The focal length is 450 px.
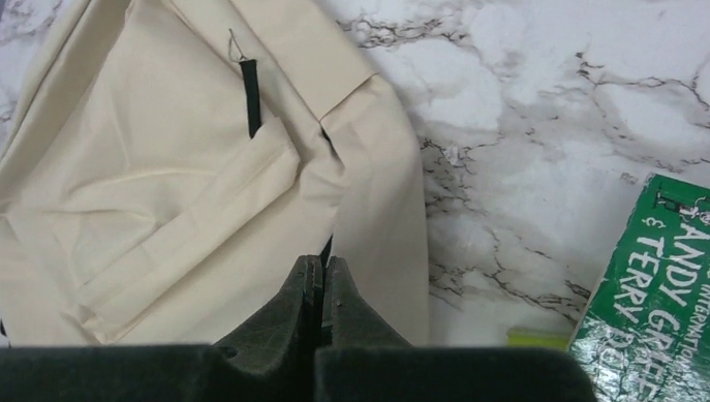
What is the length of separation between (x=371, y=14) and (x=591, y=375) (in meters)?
0.24

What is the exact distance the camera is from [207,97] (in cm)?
29.1

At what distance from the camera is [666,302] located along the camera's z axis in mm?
174

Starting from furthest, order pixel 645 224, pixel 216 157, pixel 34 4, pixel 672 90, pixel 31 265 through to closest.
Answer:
pixel 34 4
pixel 31 265
pixel 216 157
pixel 672 90
pixel 645 224

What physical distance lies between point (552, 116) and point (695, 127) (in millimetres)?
63

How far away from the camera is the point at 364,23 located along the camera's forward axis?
304 millimetres

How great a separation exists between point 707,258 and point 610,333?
0.04 metres

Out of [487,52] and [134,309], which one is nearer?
[487,52]

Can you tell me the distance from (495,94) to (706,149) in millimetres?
103

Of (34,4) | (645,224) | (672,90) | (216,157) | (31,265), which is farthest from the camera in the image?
(34,4)

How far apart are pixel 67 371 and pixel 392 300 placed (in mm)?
212

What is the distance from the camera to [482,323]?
249 millimetres

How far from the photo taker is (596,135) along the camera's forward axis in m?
0.23

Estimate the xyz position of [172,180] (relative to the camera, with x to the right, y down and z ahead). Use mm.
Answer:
(-128, -14, 310)

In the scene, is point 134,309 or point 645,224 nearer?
point 645,224

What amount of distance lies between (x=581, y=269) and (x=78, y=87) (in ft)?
1.23

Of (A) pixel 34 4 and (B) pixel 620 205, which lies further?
(A) pixel 34 4

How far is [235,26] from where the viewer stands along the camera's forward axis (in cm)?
29.9

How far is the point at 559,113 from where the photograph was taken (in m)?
0.24

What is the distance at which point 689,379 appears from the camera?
166 mm

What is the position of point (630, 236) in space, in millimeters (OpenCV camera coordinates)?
(112, 14, 183)

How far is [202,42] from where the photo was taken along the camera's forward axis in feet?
1.00

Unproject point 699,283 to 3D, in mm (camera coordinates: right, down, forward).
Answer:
(130, 31, 171)
